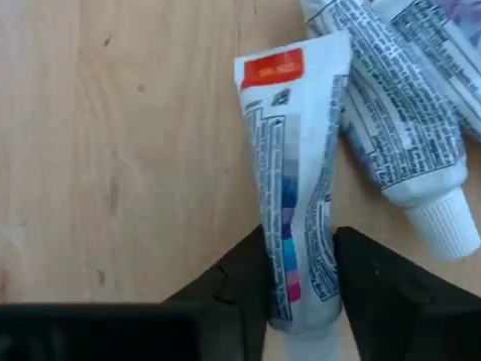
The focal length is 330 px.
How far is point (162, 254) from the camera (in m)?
0.102
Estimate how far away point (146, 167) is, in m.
0.102
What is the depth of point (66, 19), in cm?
10.2
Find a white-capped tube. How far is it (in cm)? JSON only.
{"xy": [466, 33], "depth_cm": 9.0}
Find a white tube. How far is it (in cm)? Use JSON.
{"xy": [289, 78], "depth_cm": 8.2}
